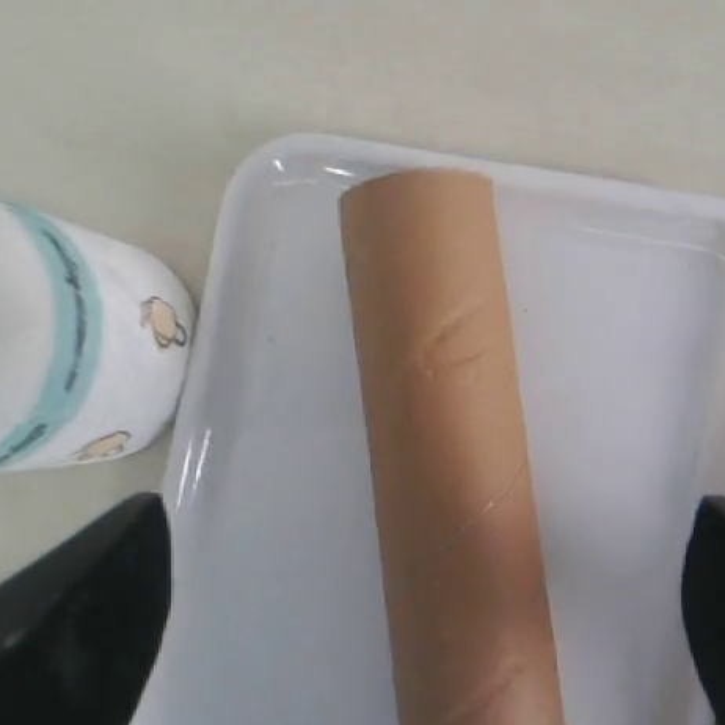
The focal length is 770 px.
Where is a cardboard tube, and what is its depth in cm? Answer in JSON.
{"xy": [468, 615], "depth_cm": 21.0}
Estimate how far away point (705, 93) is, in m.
0.260
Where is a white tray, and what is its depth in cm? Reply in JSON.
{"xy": [653, 297], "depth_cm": 25.6}
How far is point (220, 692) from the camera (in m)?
0.280
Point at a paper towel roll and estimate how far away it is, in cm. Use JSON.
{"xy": [65, 325], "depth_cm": 22.0}
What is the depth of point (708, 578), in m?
0.101
